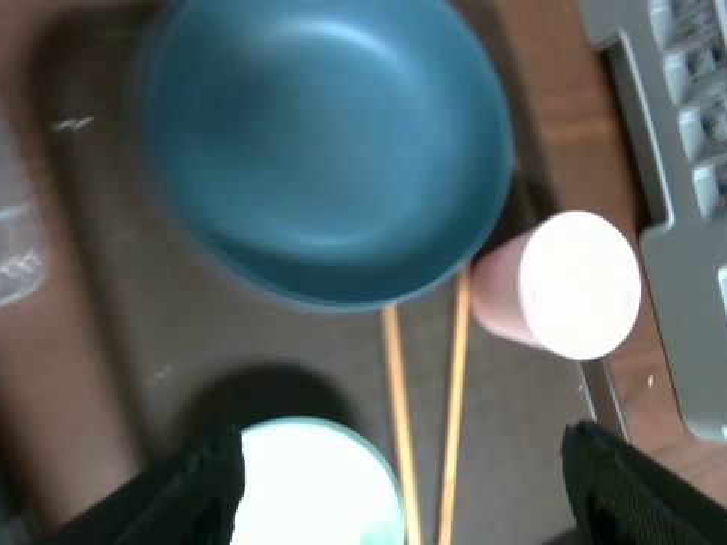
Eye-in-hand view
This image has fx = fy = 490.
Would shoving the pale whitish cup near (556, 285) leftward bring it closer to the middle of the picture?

Yes.

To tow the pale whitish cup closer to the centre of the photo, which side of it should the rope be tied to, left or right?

Left.

